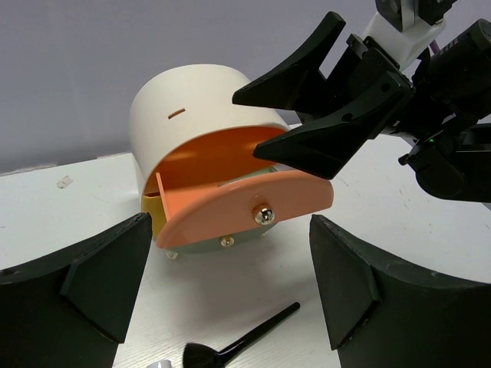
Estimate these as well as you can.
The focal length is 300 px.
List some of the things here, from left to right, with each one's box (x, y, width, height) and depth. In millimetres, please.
1. small silver metal object: [219, 235, 16, 13]; 459 mm
2. small silver metal object: [253, 204, 22, 21]; 310 mm

